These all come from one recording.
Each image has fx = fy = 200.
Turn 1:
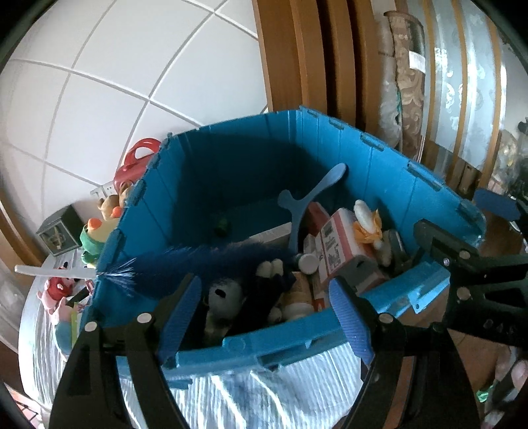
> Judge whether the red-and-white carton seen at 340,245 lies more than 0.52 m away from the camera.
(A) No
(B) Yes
(A)
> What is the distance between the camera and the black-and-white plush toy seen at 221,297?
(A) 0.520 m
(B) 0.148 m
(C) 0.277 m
(C)
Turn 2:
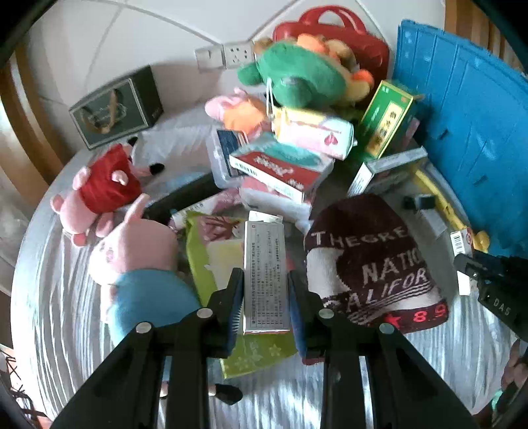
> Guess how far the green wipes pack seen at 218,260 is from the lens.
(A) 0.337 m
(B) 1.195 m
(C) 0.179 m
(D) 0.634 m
(C)
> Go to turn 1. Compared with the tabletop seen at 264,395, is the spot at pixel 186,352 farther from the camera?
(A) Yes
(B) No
(B)
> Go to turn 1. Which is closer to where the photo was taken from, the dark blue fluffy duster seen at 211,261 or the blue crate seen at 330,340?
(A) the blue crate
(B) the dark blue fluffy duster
(A)
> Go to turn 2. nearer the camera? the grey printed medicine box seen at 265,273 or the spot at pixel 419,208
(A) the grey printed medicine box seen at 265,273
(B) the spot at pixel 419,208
(A)
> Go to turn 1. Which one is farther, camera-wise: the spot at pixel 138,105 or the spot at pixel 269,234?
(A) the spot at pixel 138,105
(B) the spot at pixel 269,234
(A)
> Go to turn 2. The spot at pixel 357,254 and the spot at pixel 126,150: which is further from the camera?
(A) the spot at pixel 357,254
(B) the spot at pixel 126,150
(B)
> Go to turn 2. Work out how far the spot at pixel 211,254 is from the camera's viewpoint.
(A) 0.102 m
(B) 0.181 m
(B)
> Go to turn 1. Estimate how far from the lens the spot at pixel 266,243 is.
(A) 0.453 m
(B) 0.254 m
(A)
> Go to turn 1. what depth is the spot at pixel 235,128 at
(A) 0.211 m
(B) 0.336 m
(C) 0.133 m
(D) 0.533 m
(D)
